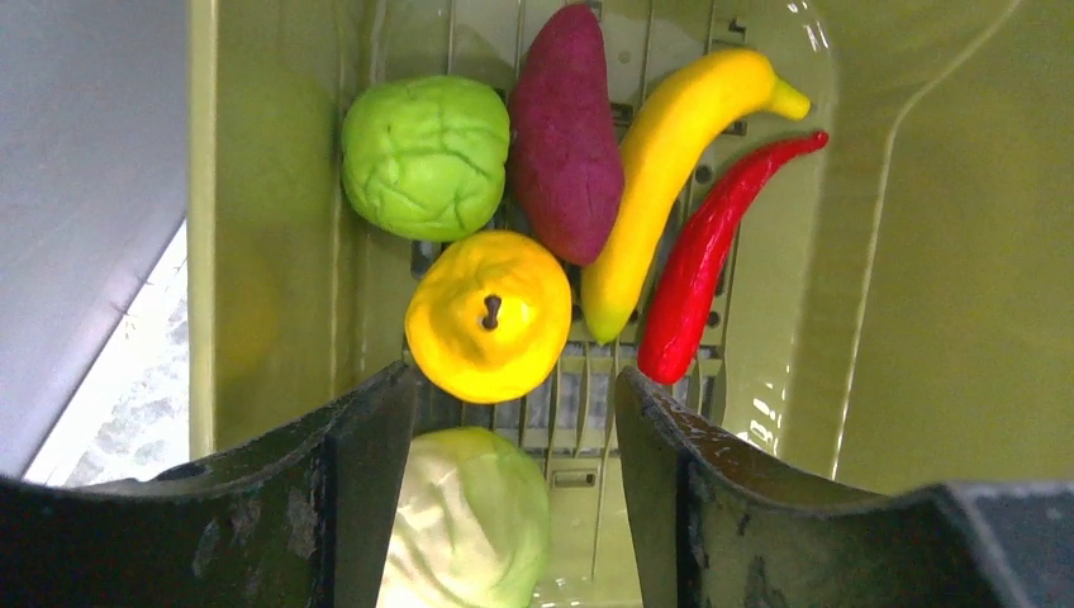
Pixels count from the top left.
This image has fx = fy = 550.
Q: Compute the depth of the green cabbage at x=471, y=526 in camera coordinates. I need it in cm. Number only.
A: 20.1
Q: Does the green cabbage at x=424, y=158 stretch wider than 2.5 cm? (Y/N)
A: Y
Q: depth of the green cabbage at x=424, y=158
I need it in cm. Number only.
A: 19.6
